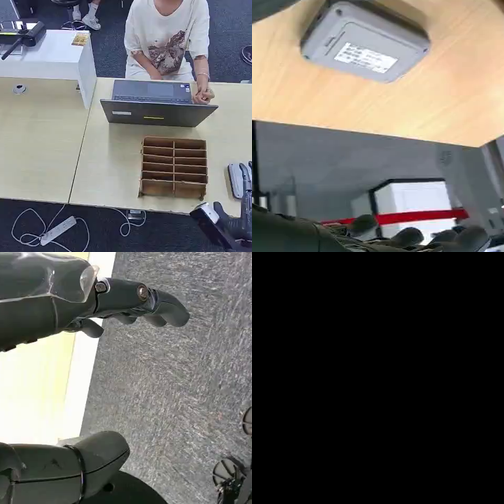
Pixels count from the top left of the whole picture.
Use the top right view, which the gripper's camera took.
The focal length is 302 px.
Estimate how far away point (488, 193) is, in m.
1.558
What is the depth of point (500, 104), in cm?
58.9
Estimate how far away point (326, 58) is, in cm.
30.7
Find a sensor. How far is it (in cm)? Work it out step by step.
Pixel: (365, 40)
Edges: (311, 23), (425, 55)
Span in the image = sqrt((425 - 311)^2 + (55 - 23)^2) = 118 px
True span ≈ 12.3 cm
Distance = focal length * true span / span in the image = 302 * 12.3 / 118 = 31.5 cm
